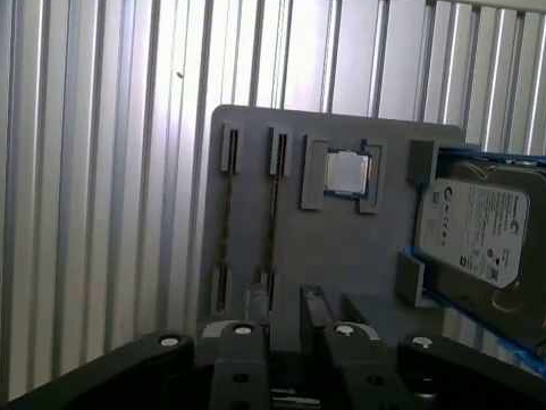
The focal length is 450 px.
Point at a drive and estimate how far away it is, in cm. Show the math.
Position in the image: (495, 242)
Edge pixels: (493, 330), (517, 164)
Span in pixels = √((517 − 493)² + (330 − 164)²) = 168 px
Actual span ≈ 10.1 cm
Depth = focal length × actual span / span in pixels = 450 × 10.1 / 168 = 27.1 cm
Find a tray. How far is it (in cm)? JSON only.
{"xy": [343, 253], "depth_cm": 36.5}
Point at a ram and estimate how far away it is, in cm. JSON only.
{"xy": [271, 225], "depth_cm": 35.3}
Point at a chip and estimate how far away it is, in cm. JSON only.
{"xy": [347, 175], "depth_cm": 35.1}
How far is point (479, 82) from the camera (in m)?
0.370
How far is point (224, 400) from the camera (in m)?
0.080
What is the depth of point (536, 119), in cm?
37.9
